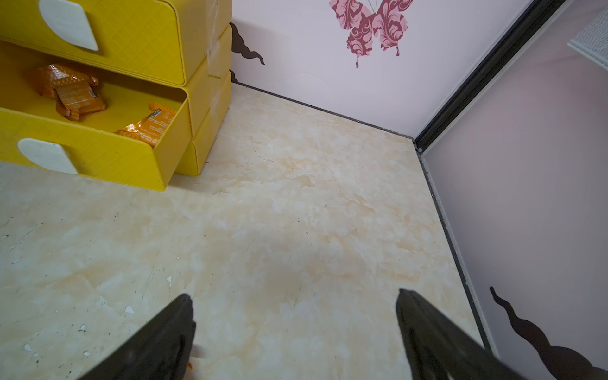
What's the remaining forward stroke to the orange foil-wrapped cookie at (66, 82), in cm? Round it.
22cm ahead.
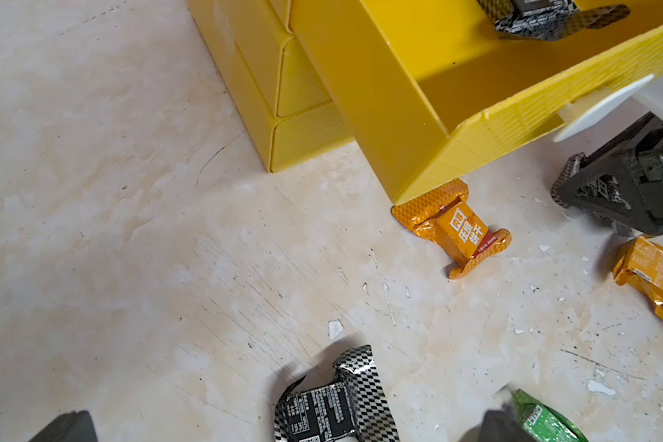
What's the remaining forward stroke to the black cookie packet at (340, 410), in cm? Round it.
13cm ahead.
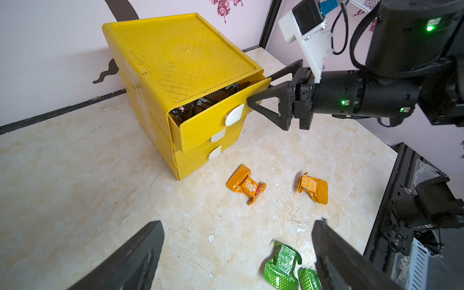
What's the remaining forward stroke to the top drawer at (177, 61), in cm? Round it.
22cm ahead.
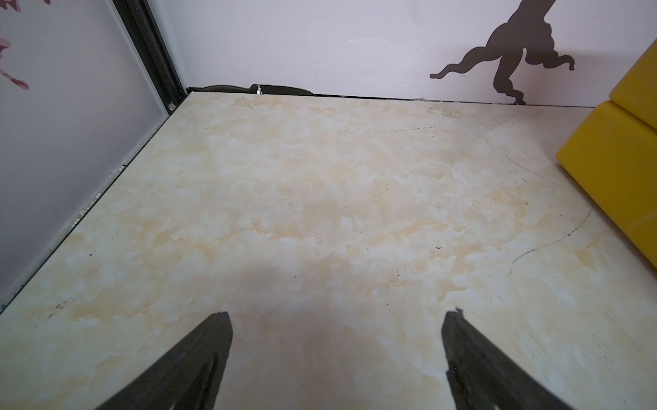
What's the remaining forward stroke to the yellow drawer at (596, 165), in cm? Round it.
17cm ahead.
